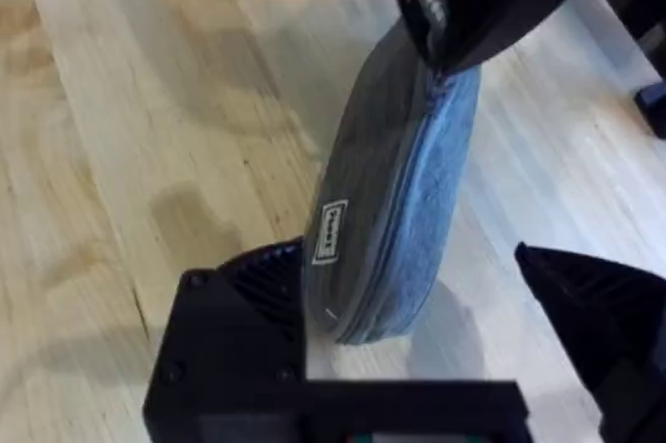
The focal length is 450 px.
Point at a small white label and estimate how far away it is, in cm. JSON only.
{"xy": [326, 255], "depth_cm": 21.9}
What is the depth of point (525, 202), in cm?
32.9
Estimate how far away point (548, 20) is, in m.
0.39
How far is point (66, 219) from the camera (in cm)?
28.1
